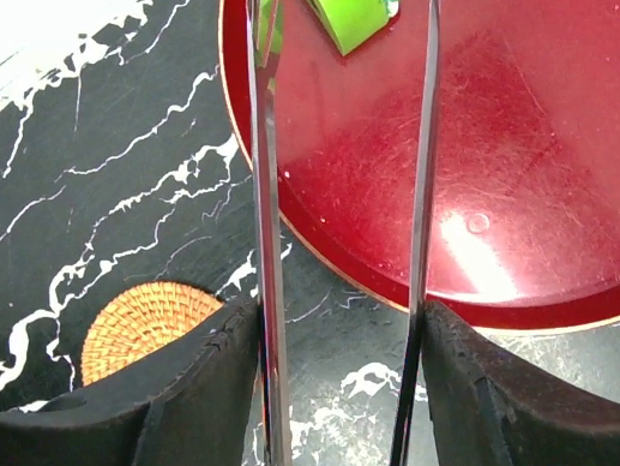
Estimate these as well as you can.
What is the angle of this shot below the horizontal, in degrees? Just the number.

82

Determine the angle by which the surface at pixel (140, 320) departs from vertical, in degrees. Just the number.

87

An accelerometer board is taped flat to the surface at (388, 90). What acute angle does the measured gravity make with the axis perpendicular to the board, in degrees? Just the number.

1

